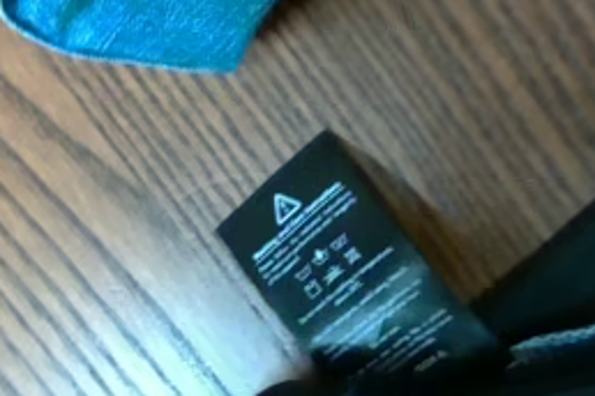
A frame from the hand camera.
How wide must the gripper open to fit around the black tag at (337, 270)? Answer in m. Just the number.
0.028
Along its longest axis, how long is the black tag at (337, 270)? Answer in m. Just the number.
0.046
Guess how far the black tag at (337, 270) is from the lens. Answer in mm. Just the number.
140
